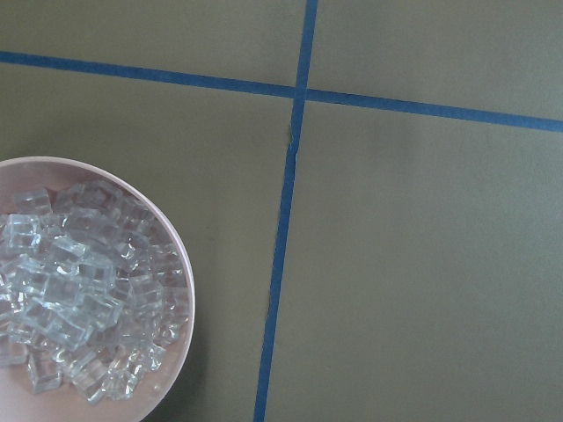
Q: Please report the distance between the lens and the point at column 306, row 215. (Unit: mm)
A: Estimated at 368 mm.
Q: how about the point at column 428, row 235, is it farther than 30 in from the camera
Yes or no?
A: no
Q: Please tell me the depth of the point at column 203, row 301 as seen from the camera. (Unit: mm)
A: 370 mm or so.
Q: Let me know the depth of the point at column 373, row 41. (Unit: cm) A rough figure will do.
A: Depth: 36 cm.
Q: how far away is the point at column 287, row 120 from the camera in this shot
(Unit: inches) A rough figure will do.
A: 14 in, roughly.
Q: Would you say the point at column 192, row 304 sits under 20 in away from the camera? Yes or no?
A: yes
